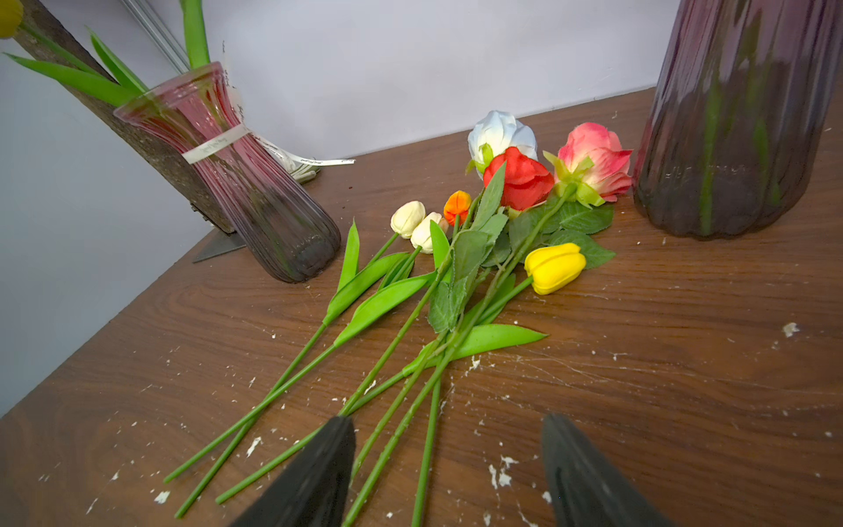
> Tell me the distance from the viewpoint to the plain vase seen at [288, 231]. Measure in inches. A rough figure will do.
14 inches
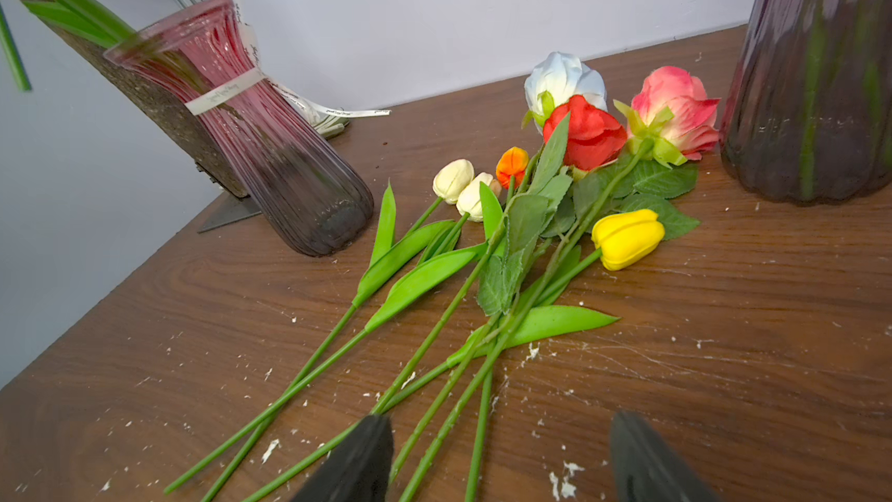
> Tell me the distance from the viewpoint to the leafy rose stem seen at [568, 243]. Measure in inches. A rough figure will do.
10 inches
